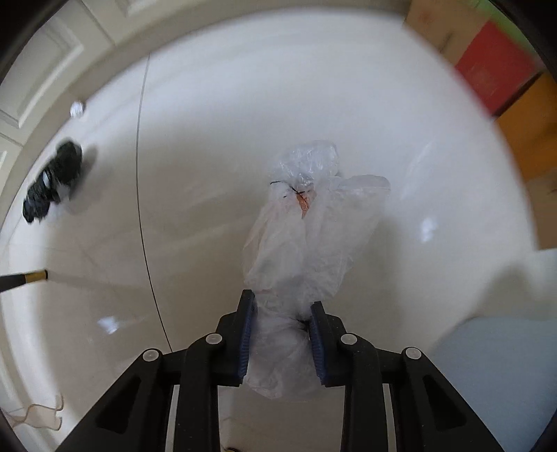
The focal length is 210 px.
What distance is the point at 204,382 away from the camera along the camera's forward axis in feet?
0.17

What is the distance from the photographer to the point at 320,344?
0.07m

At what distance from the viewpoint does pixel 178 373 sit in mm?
59

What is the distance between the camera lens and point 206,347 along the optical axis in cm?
6.6

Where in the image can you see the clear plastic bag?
(306,239)

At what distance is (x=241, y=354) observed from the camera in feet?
0.23

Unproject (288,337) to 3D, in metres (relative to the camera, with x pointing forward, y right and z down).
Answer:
(0.094, 0.005, 0.049)

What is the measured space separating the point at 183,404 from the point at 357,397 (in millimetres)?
48

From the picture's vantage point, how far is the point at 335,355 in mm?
66

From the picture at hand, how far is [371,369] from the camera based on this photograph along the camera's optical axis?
5.4 centimetres

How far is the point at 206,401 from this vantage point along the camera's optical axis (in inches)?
1.74

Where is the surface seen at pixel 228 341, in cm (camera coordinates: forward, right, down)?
(7.2, -1.8, 4.0)

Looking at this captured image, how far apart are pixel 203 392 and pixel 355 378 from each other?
44 mm

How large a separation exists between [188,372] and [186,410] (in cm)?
1.4

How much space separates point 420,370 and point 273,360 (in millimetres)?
66

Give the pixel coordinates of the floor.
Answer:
[209, 145]
